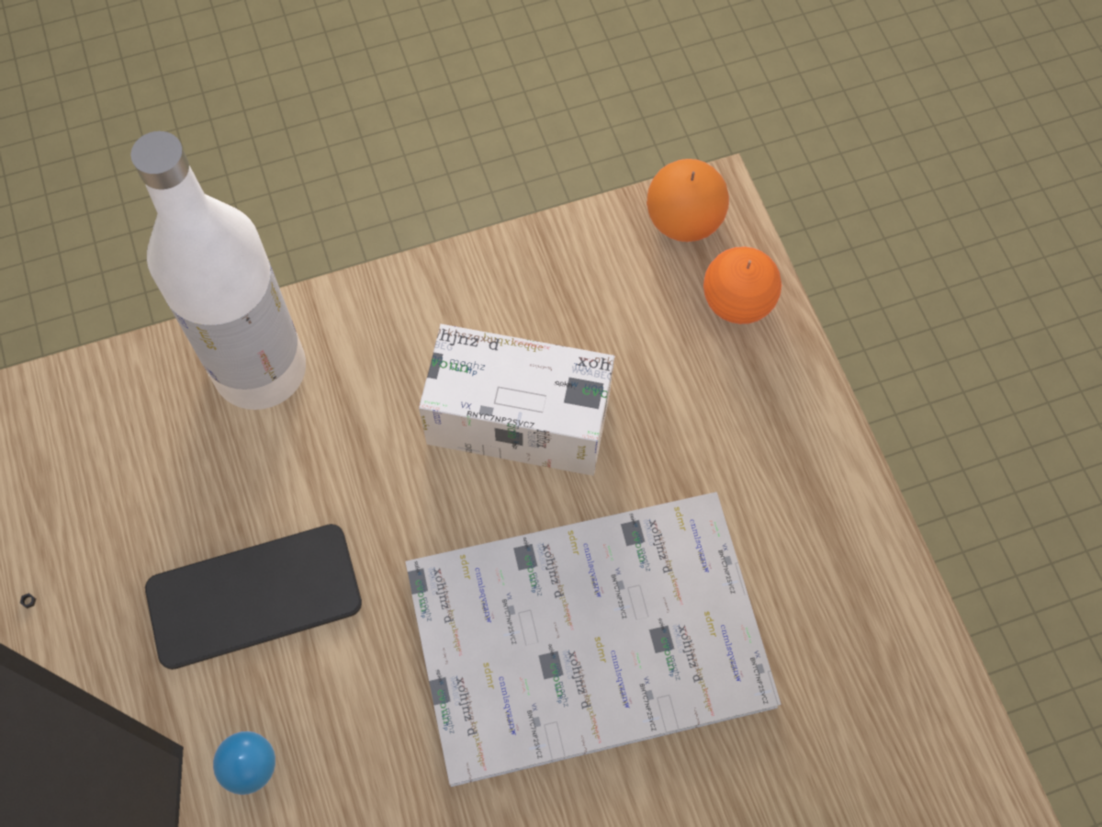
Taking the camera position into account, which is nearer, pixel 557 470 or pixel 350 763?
pixel 350 763

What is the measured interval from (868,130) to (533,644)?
1.345 m

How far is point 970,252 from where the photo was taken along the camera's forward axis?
1924mm

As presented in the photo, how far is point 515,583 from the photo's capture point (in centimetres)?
94.7

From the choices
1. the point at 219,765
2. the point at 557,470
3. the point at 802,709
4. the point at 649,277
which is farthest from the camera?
the point at 649,277

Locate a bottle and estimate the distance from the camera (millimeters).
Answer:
(218, 282), 838 millimeters

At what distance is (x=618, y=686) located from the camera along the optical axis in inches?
36.14

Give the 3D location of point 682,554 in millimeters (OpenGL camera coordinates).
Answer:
(99, -106, -957)

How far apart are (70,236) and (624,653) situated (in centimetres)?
133.6

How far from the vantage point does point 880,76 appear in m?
2.048

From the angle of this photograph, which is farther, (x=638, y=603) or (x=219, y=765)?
(x=638, y=603)

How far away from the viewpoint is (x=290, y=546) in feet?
3.160

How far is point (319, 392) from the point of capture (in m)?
1.021

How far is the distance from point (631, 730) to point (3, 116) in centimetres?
159.0

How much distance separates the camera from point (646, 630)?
934 millimetres

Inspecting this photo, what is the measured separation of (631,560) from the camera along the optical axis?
0.954 metres

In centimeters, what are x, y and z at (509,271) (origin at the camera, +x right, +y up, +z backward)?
(-3.5, 11.9, -106.6)

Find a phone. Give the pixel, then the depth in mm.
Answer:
[252,596], 948 mm

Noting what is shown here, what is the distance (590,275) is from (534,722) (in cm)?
37.5
